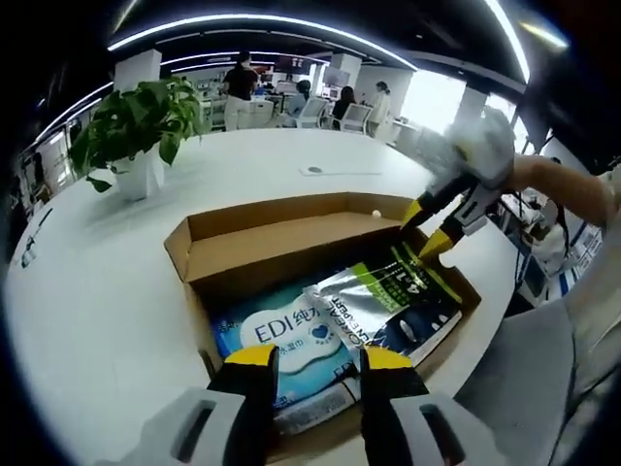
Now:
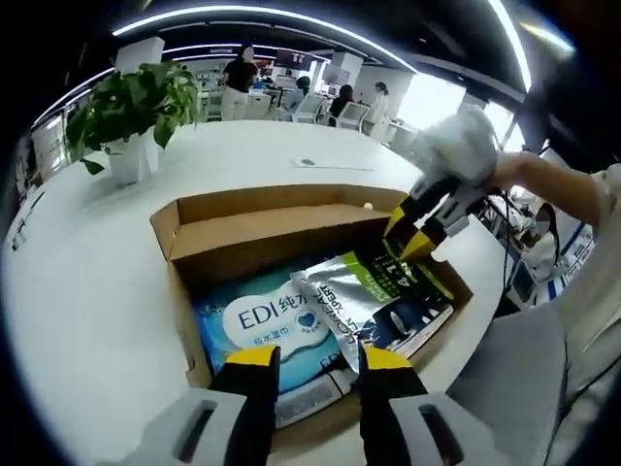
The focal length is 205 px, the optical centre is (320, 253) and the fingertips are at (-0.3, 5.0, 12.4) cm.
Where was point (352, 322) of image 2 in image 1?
[363, 333]
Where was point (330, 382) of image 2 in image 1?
[343, 390]
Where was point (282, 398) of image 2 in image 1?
[298, 405]
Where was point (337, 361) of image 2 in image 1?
[349, 370]
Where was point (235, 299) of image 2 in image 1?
[251, 314]
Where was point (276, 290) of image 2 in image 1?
[289, 304]
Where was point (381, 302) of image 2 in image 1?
[391, 311]
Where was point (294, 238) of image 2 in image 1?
[306, 253]
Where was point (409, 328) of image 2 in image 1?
[419, 336]
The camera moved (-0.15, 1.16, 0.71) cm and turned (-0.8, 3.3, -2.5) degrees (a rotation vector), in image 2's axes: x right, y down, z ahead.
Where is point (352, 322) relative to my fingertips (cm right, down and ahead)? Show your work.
In image 1: (363, 333)
Lens distortion: small
With the camera's turn undone = (363, 333) rotated by (0.8, -3.3, 2.5) degrees = (347, 330)
Shift in y = 330 - 322 = 8 px, too small to triangulate
Estimated depth ~ 17.3 cm
Right of the camera ~ 2.9 cm
Down from the camera ~ 6.1 cm
Offset = (right, down, depth) - fingertips = (2.9, 6.1, 17.3) - (-0.3, 5.0, 12.4) = (3.2, 1.1, 4.9) cm
If I closed now, would that point be between the fingertips? no
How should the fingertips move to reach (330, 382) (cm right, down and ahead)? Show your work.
In image 1: (343, 390)
Lens distortion: too large to triangulate
Estimated depth ~ 15.7 cm
Right of the camera ~ 0.9 cm
Down from the camera ~ 11.5 cm
Offset = (right, down, depth) - fingertips = (0.9, 11.5, 15.7) - (-0.3, 5.0, 12.4) = (1.2, 6.5, 3.3) cm
If I closed now, would that point be between the fingertips? no
